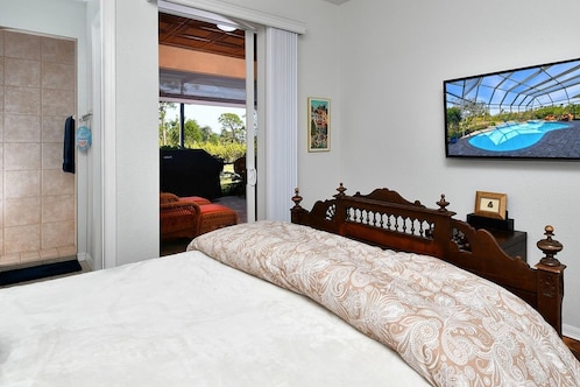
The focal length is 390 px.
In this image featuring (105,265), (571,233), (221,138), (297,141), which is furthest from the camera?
(221,138)

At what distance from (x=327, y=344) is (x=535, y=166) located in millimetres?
2165

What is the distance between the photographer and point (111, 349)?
1144 mm

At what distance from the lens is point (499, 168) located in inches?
107

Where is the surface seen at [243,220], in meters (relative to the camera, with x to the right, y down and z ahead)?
(-0.49, 0.29, 4.31)

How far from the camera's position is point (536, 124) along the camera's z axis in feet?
7.89

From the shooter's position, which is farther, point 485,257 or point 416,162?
point 416,162

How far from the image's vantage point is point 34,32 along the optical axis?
3.86 metres

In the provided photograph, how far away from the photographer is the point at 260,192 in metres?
3.54

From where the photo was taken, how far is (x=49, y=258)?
4362mm

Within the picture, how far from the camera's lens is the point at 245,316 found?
4.36 feet

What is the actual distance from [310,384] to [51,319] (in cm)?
92

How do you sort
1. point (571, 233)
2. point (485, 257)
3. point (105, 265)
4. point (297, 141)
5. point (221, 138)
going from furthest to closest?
1. point (221, 138)
2. point (297, 141)
3. point (105, 265)
4. point (571, 233)
5. point (485, 257)

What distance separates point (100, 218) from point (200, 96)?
115 inches

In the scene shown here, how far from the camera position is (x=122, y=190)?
2823 millimetres

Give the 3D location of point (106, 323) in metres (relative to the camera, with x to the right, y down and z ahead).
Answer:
(-0.59, 0.42, 1.33)

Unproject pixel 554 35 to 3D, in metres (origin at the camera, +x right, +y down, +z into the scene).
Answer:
(1.71, -1.02, 2.35)

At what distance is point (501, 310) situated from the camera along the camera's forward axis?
115 centimetres

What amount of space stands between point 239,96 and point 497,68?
12.1 feet

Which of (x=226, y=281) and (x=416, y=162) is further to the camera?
(x=416, y=162)

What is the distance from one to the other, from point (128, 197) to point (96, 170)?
76 centimetres

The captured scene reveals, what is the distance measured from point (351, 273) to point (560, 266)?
2.48 ft
